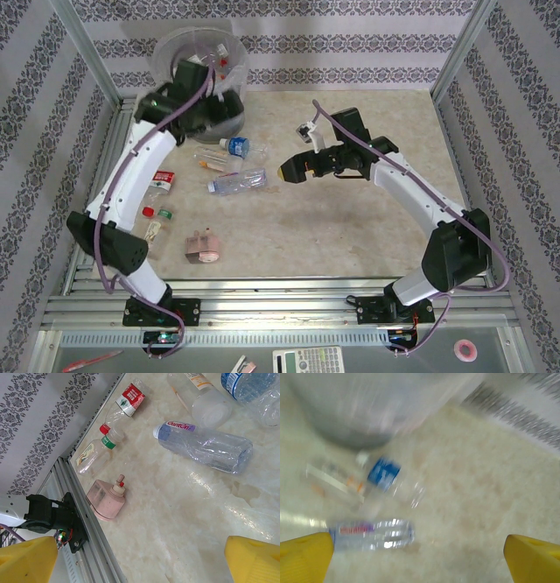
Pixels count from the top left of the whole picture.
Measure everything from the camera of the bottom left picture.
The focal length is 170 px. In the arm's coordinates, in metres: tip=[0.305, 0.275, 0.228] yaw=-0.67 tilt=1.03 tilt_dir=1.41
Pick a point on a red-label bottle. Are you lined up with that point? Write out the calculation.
Red-label bottle: at (130, 397)
Going straight down, the gripper lands at: (233, 547)
Error right in the picture ~ -0.160 m
Error up in the picture ~ 0.364 m
Picture right, in the arm's axes = (cos(yaw), sin(yaw)) = (cos(-0.67), sin(-0.67)) = (0.784, -0.621)
Picture up, in the arm's axes = (-sin(yaw), cos(yaw)) = (0.621, 0.784)
Move = error right * picture right + error up * picture up = -0.160 * (0.784, -0.621) + 0.364 * (0.621, 0.784) = (0.101, 0.385) m
New position = tip + move = (0.305, 0.275) + (0.101, 0.385) = (0.406, 0.660) m
Distance to move = sqrt(0.101**2 + 0.385**2) = 0.398 m
Lined up (within 0.02 m)? 0.398 >= 0.02, so no
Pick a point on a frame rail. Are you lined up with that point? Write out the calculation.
Frame rail: at (98, 557)
Going straight down, the gripper lands at: (233, 547)
Error right in the picture ~ -0.304 m
Error up in the picture ~ -0.017 m
Picture right, in the arm's axes = (cos(yaw), sin(yaw)) = (cos(-0.67), sin(-0.67)) = (0.784, -0.621)
Picture up, in the arm's axes = (-sin(yaw), cos(yaw)) = (0.621, 0.784)
Move = error right * picture right + error up * picture up = -0.304 * (0.784, -0.621) + (-0.017) * (0.621, 0.784) = (-0.249, 0.175) m
New position = tip + move = (0.305, 0.275) + (-0.249, 0.175) = (0.056, 0.450) m
Distance to move = sqrt((-0.249)**2 + 0.175**2) = 0.304 m
Lined up (within 0.02 m)? 0.304 >= 0.02, so no
